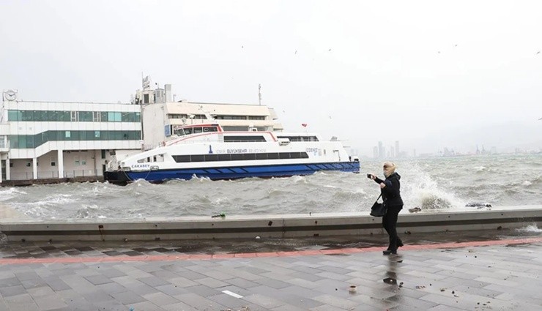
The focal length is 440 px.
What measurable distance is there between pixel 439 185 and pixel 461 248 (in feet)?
67.0

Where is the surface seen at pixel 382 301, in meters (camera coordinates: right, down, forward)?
(1.08, 1.41, 4.24)

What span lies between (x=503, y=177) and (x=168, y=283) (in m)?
30.3

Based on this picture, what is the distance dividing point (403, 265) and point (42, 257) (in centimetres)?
522

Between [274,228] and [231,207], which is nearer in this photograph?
[274,228]

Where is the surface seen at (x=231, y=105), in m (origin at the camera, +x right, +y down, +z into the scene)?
(-5.37, -6.71, 59.28)

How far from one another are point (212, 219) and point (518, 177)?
27985 millimetres

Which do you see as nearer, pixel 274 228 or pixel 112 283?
pixel 112 283

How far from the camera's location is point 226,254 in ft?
21.7

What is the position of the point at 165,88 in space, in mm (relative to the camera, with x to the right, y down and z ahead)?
(-14076, -8864, 58562)

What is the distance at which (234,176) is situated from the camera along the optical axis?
38.5m

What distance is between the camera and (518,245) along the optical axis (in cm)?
677

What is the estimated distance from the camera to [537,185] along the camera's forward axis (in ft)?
76.7

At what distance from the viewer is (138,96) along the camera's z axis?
5966 cm

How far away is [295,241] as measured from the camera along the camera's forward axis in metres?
7.62

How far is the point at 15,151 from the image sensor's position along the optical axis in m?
45.8

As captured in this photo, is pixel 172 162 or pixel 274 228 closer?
pixel 274 228

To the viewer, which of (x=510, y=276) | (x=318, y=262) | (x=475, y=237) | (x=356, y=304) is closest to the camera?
(x=356, y=304)

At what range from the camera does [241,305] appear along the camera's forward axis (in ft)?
13.9

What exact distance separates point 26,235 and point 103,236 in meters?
1.44

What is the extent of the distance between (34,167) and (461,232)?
48.5m

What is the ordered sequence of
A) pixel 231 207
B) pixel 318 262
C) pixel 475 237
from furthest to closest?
pixel 231 207
pixel 475 237
pixel 318 262

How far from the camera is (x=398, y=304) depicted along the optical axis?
164 inches
